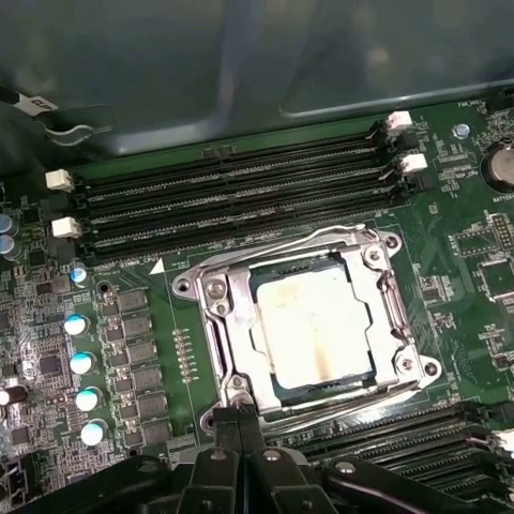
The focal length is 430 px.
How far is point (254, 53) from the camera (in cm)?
14.6
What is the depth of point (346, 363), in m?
0.168
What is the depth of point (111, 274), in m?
0.178
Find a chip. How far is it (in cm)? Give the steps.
Location: (152, 406)
Opposite edges: (138, 408), (166, 403)
Apparent span = √((166 - 138)² + (408 - 403)²) = 28 px
Real span ≈ 1.1 cm
Distance = focal length · real span / apparent span = 430 · 1.1 / 28 = 16.9 cm
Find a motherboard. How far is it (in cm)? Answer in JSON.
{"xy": [95, 286], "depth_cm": 17.6}
